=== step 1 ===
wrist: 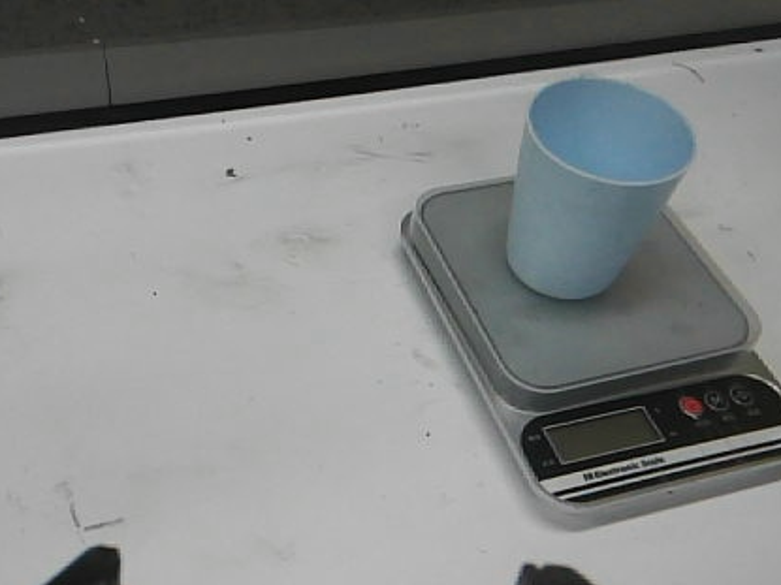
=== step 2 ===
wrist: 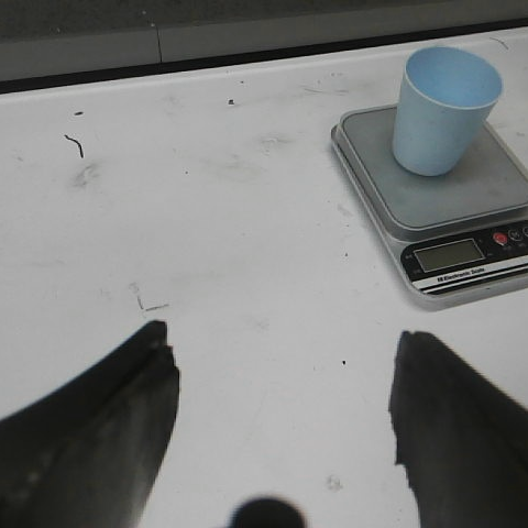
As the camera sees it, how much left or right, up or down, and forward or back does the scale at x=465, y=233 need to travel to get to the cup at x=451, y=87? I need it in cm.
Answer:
Left 1.1 cm, up 12.0 cm, forward 0.2 cm
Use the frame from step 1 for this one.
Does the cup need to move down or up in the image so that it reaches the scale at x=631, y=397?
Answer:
Down
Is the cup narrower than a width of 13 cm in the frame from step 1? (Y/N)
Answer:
Y
